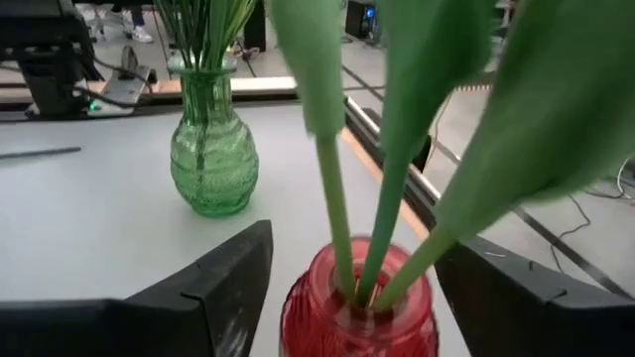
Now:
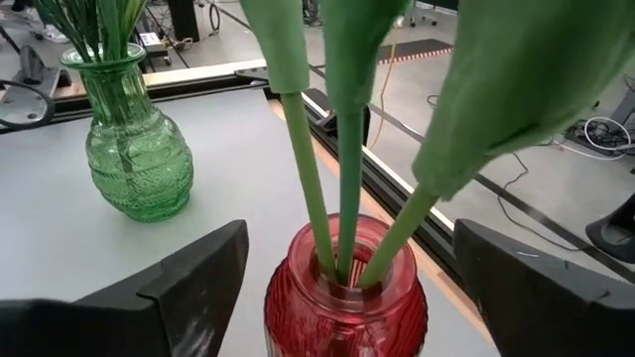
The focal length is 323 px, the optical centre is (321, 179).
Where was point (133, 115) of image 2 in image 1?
[216, 119]
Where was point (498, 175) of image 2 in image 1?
[555, 222]
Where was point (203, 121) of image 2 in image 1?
[268, 129]
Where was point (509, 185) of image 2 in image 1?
[565, 236]
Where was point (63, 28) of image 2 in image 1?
[175, 38]
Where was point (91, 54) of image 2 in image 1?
[193, 62]
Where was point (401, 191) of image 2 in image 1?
hidden
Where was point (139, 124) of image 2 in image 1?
[220, 127]
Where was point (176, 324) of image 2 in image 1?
on the gripper
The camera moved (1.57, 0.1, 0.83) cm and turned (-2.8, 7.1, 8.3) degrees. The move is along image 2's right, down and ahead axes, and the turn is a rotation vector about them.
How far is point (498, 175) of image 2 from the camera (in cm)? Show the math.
In image 1: (555, 222)
Lens distortion: small
Corrected for the turn = (555, 222) rotated by (2.8, -7.1, -8.3) degrees = (501, 175)
Parallax in x = 501 - 498 = 3 px, too small to triangulate
Estimated depth: about 187.2 cm
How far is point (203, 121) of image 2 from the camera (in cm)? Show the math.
In image 1: (268, 129)
Lens distortion: small
Corrected for the turn = (268, 129) rotated by (2.8, -7.1, -8.3) degrees = (217, 122)
Parallax in x = 217 - 203 = 14 px
Pixels from centre = 217 - 321 = -104 px
Depth = (focal length * move right - pixels from centre * move ahead) / parallax = (323 * 1.57 - (-104) * 0.83) / 14 = (507.11 - (-86.32)) / 14 = 593.43 / 14 = 42.4 cm
